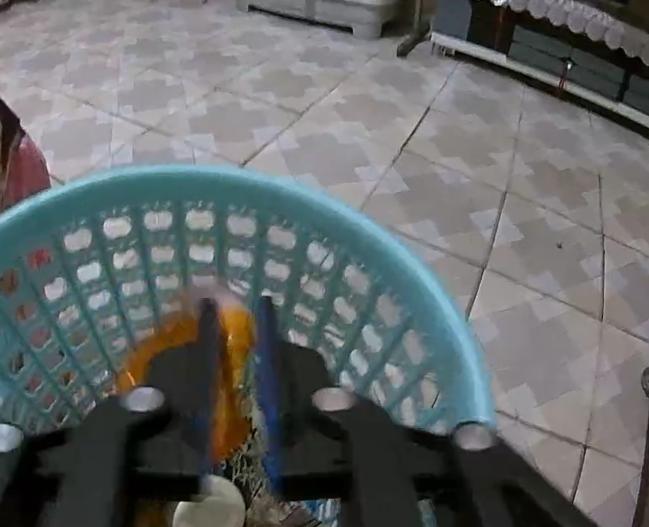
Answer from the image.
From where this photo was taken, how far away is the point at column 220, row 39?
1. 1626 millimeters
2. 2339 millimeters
1
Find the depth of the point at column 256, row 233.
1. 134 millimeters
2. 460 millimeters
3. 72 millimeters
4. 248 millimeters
4
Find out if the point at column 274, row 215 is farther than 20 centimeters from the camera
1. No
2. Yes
2
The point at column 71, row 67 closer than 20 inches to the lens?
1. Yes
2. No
2
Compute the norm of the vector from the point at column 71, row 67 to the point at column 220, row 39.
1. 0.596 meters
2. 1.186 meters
1
